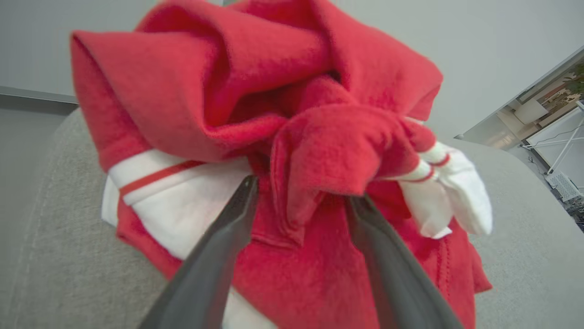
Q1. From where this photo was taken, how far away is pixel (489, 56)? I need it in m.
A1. 0.605 metres

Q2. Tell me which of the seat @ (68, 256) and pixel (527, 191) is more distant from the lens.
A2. pixel (527, 191)

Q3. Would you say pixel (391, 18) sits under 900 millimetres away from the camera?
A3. yes

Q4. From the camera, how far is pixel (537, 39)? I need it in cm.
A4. 58.7 centimetres

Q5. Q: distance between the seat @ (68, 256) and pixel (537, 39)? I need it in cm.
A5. 102.4 centimetres

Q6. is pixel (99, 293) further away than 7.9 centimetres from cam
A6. yes

